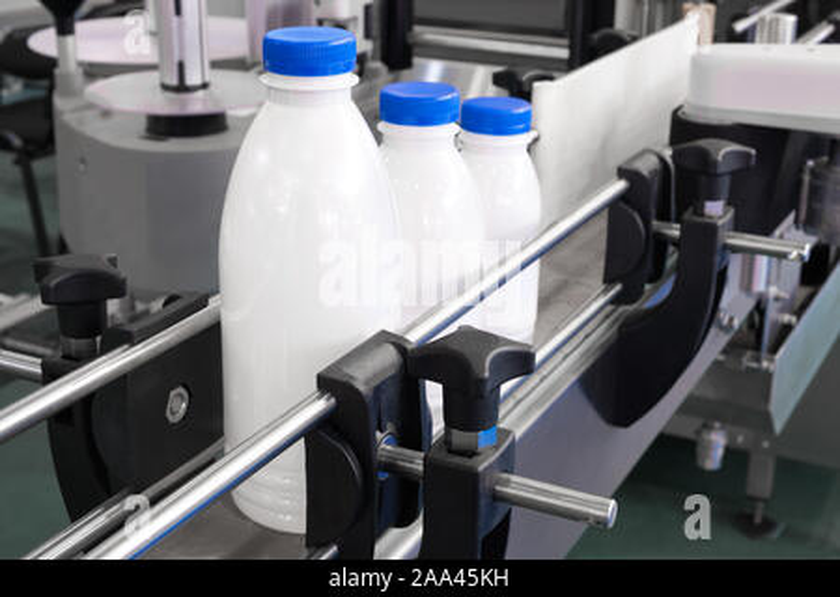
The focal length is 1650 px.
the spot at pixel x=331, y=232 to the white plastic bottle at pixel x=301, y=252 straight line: 1.6 cm.
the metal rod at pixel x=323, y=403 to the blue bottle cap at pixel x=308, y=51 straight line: 15.6 cm.
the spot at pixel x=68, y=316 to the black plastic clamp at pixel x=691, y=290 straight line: 43.7 cm.
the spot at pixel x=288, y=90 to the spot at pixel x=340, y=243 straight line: 7.3 cm.
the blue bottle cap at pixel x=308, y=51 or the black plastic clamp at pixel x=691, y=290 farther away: The black plastic clamp.
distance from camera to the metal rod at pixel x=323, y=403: 72.9 cm.
